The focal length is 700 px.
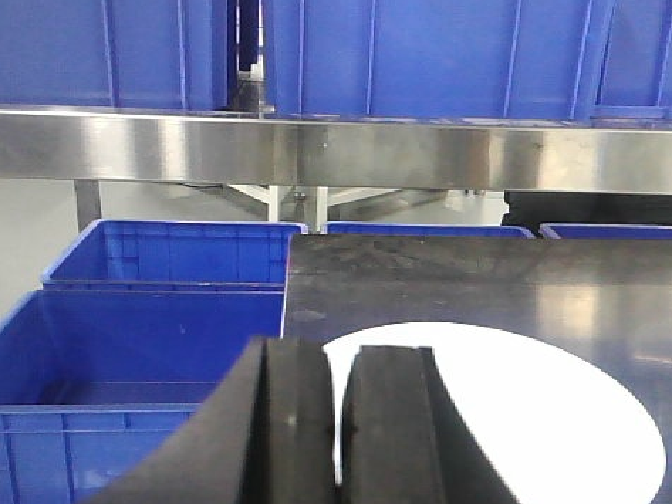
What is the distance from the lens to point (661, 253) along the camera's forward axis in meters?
0.599

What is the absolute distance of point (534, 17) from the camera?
638 millimetres

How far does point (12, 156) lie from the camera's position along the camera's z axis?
625 mm

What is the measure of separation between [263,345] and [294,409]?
1.5 cm

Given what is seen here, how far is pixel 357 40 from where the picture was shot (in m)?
0.640

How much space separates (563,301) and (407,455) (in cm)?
46.5

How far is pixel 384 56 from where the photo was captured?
0.646 metres

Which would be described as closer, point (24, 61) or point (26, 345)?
point (24, 61)

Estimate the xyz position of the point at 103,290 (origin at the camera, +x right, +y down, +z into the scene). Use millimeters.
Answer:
(-401, 66, 1204)

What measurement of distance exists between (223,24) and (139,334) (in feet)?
2.411

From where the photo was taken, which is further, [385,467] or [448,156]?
[448,156]

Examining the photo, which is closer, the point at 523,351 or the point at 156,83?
the point at 523,351

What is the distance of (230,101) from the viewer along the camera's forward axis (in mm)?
701

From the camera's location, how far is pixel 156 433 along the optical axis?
2.795ft

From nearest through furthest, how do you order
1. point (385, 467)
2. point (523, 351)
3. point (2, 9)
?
1. point (385, 467)
2. point (523, 351)
3. point (2, 9)

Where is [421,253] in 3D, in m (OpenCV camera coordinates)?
(0.072, 0.001, 0.596)

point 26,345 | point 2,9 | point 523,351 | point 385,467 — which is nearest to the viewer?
point 385,467

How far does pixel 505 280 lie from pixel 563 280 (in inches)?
1.80

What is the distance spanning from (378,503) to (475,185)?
1.958 ft

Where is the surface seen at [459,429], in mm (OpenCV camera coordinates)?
(16, 23, 92)

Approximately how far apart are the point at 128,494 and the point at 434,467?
0.035m

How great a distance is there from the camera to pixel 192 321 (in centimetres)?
122.7

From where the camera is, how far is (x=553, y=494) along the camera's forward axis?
0.329m
